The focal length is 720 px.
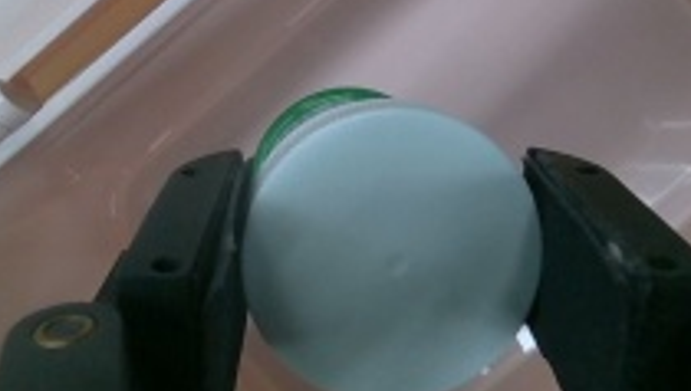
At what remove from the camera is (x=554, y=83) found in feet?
0.845

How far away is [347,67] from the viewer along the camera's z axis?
250 millimetres

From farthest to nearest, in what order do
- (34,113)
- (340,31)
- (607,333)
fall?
(340,31)
(34,113)
(607,333)

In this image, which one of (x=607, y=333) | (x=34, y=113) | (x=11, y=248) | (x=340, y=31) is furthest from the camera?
(x=340, y=31)

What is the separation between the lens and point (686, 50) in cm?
26.0

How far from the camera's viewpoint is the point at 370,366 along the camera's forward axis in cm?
9.6

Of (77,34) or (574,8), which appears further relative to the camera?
(574,8)

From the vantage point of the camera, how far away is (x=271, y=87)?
0.249 m

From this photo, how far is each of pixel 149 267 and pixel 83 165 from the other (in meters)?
0.183

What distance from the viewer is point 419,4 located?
0.819 feet

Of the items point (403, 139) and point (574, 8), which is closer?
point (403, 139)

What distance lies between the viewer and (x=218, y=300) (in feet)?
0.263

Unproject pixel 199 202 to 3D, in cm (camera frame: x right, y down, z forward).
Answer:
(-1.8, 0.1, 8.9)

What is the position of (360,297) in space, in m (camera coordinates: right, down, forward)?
(0.002, 0.013, 0.094)

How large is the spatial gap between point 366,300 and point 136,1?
0.074 metres

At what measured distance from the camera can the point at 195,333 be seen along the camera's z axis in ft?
0.243

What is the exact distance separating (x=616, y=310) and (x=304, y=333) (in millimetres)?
39

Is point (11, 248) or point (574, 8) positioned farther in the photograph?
point (574, 8)

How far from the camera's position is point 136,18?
0.425 ft

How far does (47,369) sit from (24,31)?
0.326 feet

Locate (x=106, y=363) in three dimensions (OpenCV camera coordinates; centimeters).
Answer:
(-2.2, 1.5, 6.5)

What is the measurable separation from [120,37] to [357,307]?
0.071m
